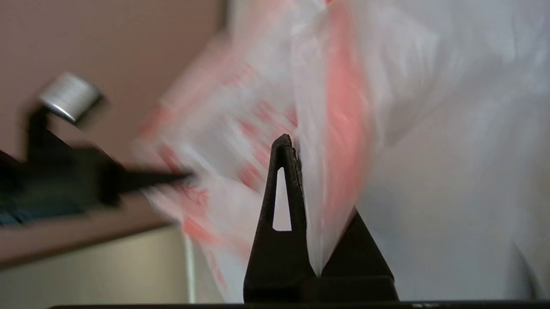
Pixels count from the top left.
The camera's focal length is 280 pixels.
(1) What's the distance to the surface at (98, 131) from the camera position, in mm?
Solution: about 610 mm
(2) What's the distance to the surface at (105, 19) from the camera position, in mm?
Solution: about 585 mm
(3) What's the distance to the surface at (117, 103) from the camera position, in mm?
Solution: about 631 mm
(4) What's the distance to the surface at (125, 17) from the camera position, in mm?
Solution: about 612 mm
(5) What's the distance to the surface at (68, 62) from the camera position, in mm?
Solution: about 551 mm
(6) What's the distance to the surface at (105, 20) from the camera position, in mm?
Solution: about 584 mm
